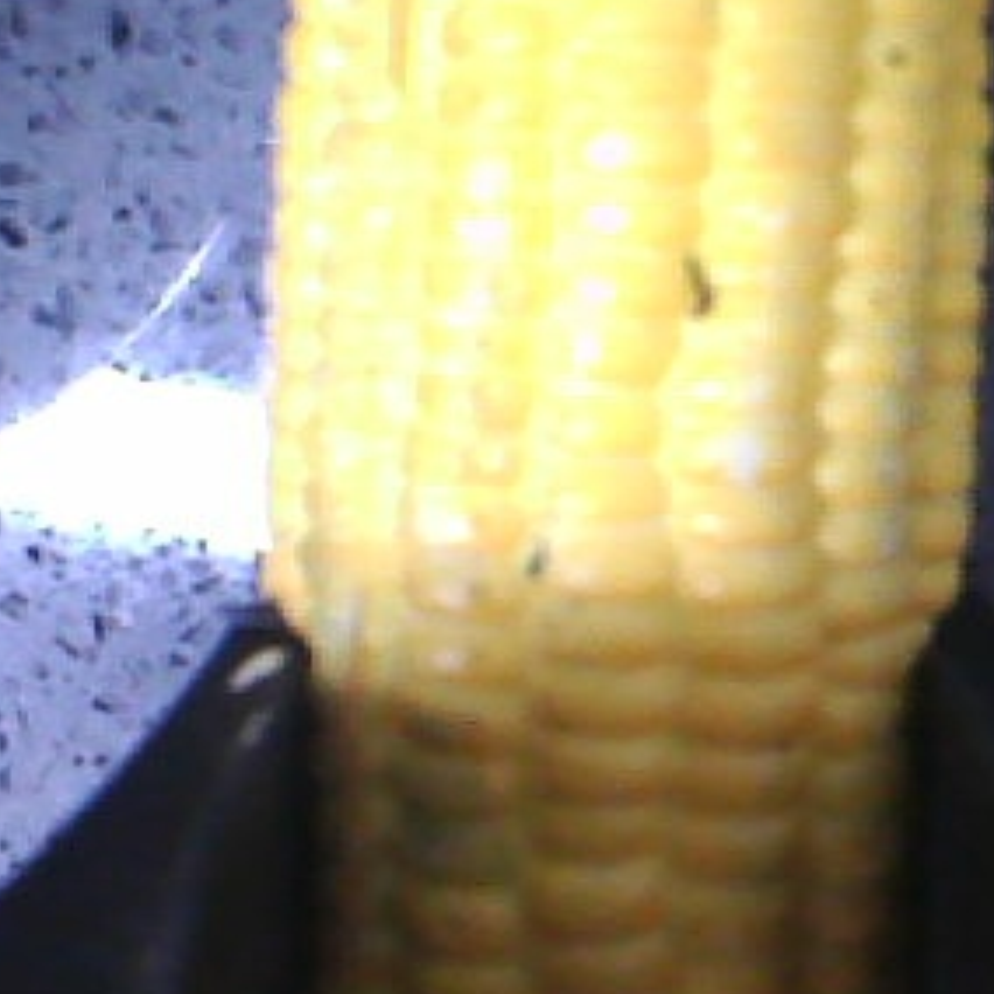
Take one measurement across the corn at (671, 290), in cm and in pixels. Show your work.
Actual span ≈ 4.1 cm
Endpoints: (274, 285), (977, 294)
Span in the image = sqrt((977 - 274)^2 + (294 - 285)^2) = 703 px
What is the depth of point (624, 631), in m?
0.088
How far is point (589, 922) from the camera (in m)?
0.089
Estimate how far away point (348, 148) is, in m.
0.096
